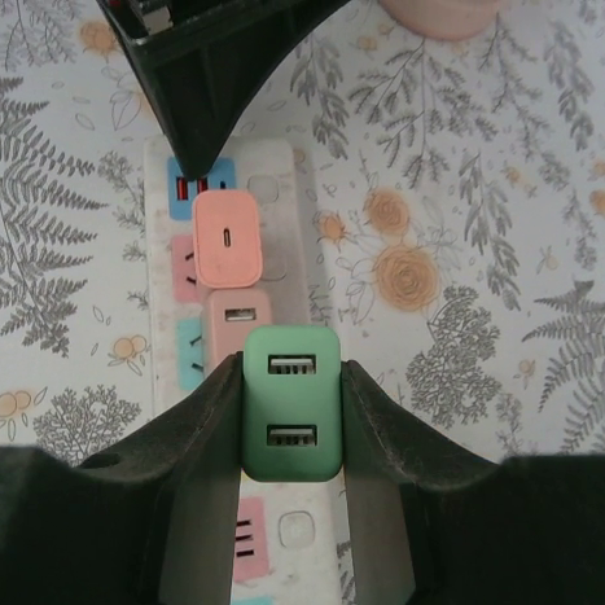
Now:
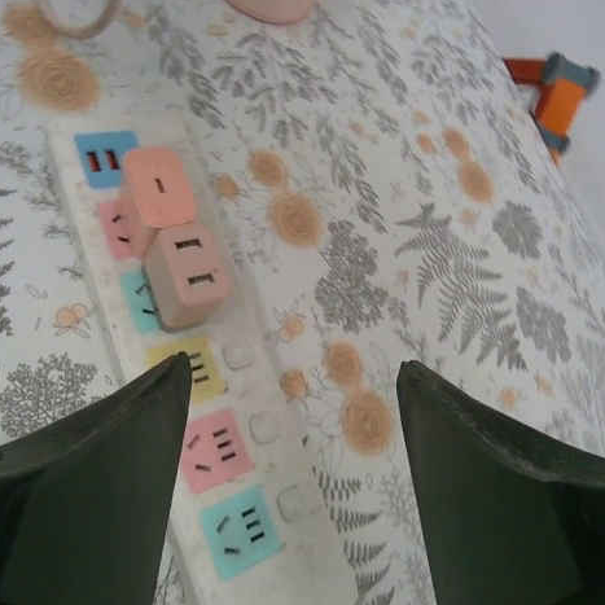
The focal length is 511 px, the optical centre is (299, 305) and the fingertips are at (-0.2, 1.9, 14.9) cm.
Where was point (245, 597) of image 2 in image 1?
out of view
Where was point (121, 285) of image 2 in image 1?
[175, 332]
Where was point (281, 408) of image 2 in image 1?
[322, 512]
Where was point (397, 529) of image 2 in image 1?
out of view
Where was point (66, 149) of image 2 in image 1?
[157, 172]
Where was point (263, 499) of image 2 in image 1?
out of view
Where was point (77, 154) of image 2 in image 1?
[166, 179]
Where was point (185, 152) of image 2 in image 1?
[285, 188]
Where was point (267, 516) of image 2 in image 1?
out of view
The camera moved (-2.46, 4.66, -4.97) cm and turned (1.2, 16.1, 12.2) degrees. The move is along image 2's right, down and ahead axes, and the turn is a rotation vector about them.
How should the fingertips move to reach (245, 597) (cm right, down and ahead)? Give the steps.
Match in image 1: out of view, so can't triangulate
Depth ≈ 24.1 cm
Right of the camera ≈ -2.6 cm
Down from the camera ≈ 14.0 cm
From the fingertips = (right, down, depth) − fingertips = (-2.6, 14.0, 24.1) − (-0.2, 1.9, 14.9) = (-2.4, 12.1, 9.2) cm
Would closing now pinch that exact spot? no
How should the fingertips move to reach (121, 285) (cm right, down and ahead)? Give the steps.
Match in image 1: (175, 332)
Lens distortion: small
Corrected for the turn = (175, 332) rotated by (-1.2, -16.1, -12.2) degrees = (19, 392)
Shift in y = 392 − 285 = 107 px
Pixels from centre = 392 − 305 = 87 px
Depth = (focal length × move down − pixels from centre × move ahead) ÷ shift = (511 × 4.66 − 87 × (-4.97)) ÷ 107 = (2381.26 − (-432.39)) ÷ 107 = 2813.65 ÷ 107 = 26.3 cm
Right of the camera = (x − centre x) × depth ÷ focal length = (121 − 299) × 26.3 ÷ 511 = -9.2 cm
Down from the camera = (y − centre y) × depth ÷ focal length = (285 − 305) × 26.3 ÷ 511 = -1.0 cm
From the fingertips = (right, down, depth) − fingertips = (-9.2, -1.0, 26.3) − (-0.2, 1.9, 14.9) = (-9.0, -2.9, 11.4) cm
Would closing now pinch that exact spot? no
